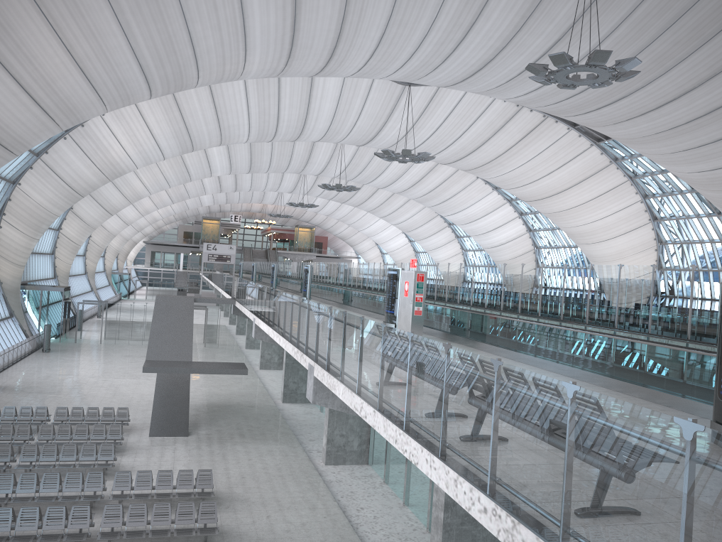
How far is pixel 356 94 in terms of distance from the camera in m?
42.1

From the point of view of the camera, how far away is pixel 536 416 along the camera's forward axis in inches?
169

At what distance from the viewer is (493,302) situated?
59.5 ft

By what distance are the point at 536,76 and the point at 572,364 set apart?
15.1m

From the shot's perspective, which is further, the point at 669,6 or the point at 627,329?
the point at 669,6

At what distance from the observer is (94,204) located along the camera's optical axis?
58.0m

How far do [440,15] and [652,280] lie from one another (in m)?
18.0

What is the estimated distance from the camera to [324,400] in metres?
11.5

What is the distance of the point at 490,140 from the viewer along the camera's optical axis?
4691 centimetres

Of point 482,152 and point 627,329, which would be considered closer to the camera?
point 627,329

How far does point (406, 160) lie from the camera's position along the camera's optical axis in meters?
41.4

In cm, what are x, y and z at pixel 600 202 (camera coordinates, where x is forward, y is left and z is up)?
(5028, -1917, 550)

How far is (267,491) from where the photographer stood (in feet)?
61.1

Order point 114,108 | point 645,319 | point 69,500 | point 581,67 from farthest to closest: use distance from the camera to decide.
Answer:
point 114,108, point 581,67, point 69,500, point 645,319

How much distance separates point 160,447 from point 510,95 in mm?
25271

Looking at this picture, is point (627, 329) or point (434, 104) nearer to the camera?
point (627, 329)

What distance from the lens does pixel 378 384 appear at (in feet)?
25.3

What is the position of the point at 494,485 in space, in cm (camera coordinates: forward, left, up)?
(479, -101, -163)

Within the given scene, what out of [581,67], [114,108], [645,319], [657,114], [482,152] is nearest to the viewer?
[645,319]

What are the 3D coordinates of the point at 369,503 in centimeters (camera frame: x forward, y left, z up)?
(1853, -25, -683)

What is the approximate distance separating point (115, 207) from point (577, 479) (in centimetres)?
6225

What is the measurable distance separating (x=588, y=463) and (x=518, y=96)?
33.3 meters

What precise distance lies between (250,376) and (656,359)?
30502mm
